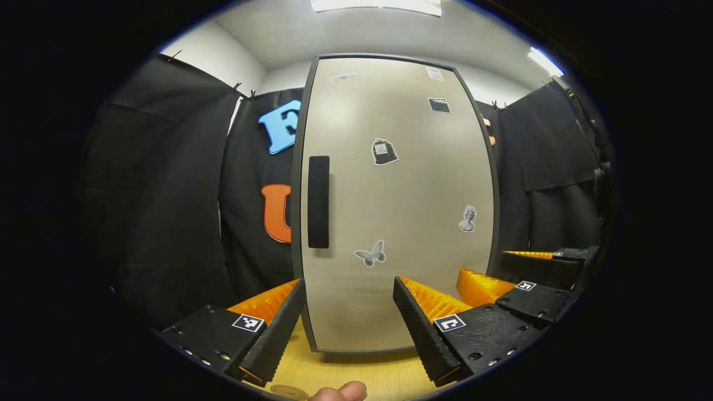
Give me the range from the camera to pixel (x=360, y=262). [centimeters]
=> 26.2cm
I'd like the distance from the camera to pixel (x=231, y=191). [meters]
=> 0.704m
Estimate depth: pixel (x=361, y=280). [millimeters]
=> 260mm
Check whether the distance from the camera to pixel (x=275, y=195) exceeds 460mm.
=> Yep
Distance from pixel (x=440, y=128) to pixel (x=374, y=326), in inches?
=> 17.2in
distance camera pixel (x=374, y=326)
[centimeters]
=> 25.5cm
